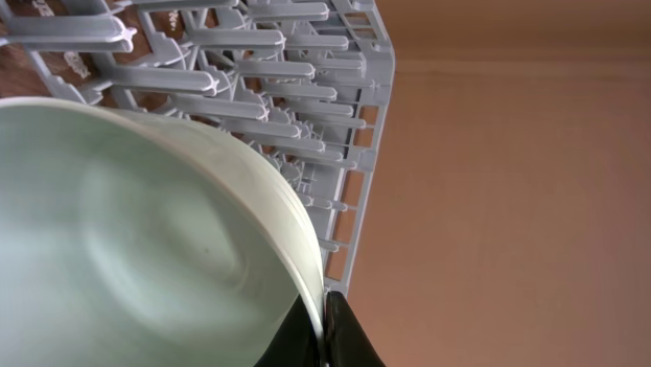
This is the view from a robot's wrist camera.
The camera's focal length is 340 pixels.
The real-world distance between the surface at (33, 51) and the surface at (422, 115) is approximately 57.3 centimeters.
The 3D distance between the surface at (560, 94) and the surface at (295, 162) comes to 44.7 centimeters.
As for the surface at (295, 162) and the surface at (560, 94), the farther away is the surface at (560, 94).
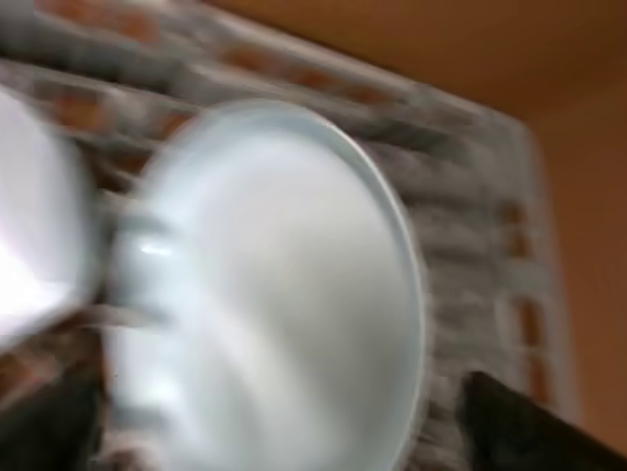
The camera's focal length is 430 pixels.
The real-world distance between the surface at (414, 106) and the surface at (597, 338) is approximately 38.7 centimeters.
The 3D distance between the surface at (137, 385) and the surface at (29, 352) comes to 6.3 centimeters.
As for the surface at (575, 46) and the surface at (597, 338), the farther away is the surface at (597, 338).
